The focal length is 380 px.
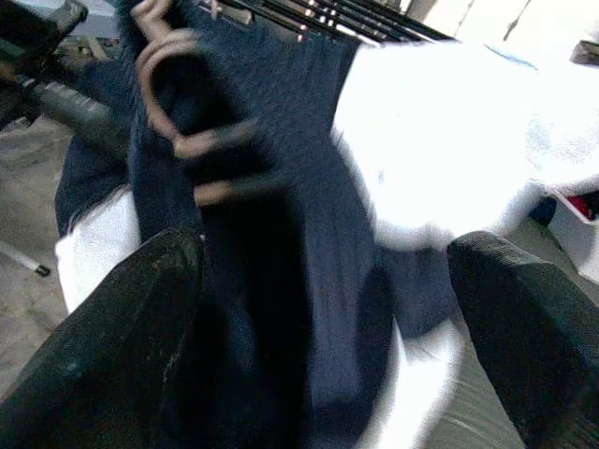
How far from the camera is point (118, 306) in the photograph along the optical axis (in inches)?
2.54

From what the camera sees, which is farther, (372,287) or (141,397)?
(372,287)

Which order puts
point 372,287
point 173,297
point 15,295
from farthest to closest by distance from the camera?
point 15,295
point 372,287
point 173,297

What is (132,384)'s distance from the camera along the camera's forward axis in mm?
64

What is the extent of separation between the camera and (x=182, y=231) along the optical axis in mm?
91

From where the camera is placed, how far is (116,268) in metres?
0.076

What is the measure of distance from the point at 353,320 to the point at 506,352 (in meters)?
0.045

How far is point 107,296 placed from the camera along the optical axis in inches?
2.62

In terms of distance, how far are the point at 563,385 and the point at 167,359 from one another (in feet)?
0.236

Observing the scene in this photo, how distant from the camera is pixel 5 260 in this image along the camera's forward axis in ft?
2.969

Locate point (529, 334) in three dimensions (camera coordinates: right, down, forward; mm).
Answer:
(43, 21, 70)

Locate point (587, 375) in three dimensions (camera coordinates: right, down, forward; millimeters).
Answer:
(44, 24, 57)

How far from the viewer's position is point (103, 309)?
0.064 m

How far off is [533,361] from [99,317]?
77 mm

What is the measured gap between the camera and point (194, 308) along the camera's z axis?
9.3cm

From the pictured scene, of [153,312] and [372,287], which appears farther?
[372,287]

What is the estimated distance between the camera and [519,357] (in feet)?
0.236

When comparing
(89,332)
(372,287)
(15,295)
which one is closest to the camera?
(89,332)

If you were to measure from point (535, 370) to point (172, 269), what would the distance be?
0.072m

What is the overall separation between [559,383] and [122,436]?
0.241ft

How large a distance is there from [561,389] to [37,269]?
108.4 centimetres

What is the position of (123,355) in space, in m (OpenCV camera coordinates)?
(-0.028, 0.022, 0.060)
